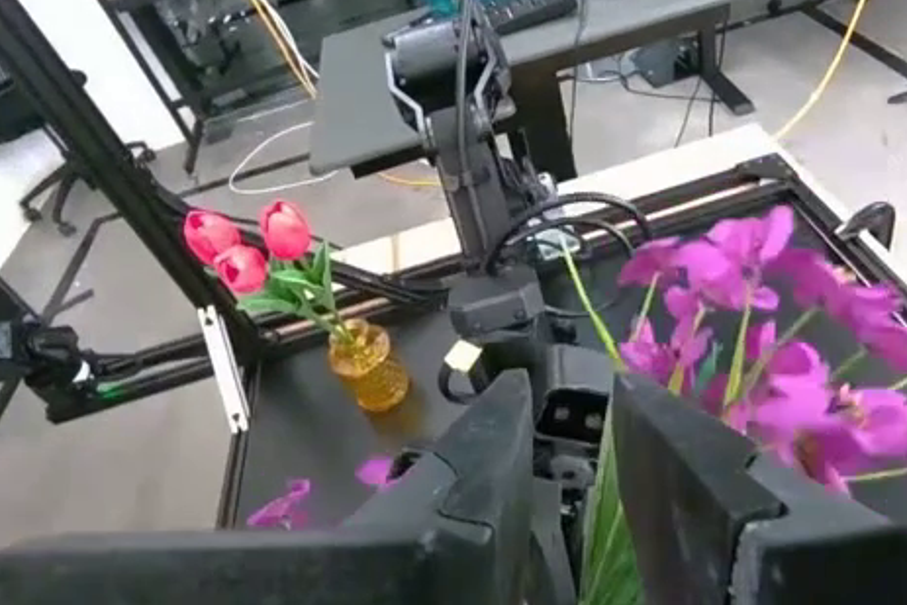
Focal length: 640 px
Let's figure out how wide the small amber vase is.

approx. 6.1 cm

